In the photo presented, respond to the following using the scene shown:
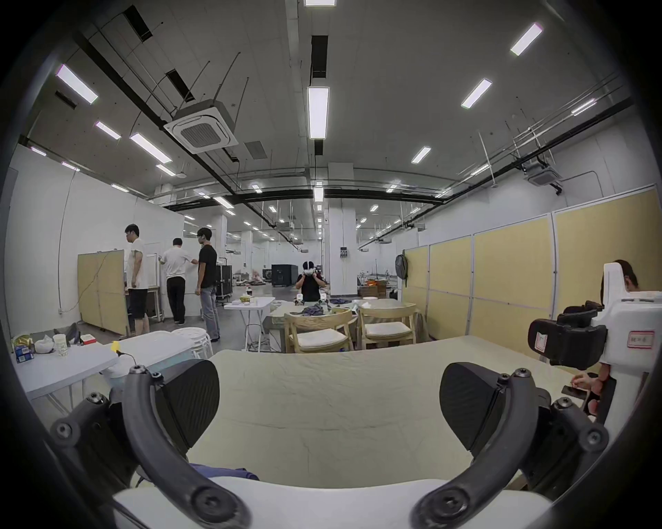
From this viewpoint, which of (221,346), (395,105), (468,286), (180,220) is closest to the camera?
(468,286)

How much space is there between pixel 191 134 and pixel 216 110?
0.723 m

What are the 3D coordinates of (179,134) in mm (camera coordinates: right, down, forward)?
(-2494, -2163, 2095)

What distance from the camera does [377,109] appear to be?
406.9 centimetres

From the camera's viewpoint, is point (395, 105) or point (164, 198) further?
point (164, 198)

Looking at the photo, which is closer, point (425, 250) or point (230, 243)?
point (425, 250)

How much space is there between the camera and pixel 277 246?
911.9cm

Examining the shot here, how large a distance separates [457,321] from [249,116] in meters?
6.447

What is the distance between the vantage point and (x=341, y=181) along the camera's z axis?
7.206 m

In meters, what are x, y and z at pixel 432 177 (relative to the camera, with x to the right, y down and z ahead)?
(4.731, -4.089, 7.762)

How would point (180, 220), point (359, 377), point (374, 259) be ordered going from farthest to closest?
point (374, 259)
point (180, 220)
point (359, 377)

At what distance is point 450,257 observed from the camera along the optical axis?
217.3 cm

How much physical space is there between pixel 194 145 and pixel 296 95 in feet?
9.084

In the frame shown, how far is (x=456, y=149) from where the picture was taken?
17.386 feet

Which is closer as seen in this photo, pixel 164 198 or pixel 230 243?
pixel 164 198

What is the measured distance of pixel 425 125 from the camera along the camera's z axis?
14.502 feet

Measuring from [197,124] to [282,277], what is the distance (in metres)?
7.553

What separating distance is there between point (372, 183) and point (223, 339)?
734.8cm

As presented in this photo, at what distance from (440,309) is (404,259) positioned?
1.348 metres

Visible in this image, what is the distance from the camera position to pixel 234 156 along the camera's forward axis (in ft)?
19.714

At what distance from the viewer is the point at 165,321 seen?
3235 millimetres

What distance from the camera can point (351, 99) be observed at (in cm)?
374.9

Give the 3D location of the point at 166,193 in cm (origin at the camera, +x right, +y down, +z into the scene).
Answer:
(-676.7, -295.6, 582.0)
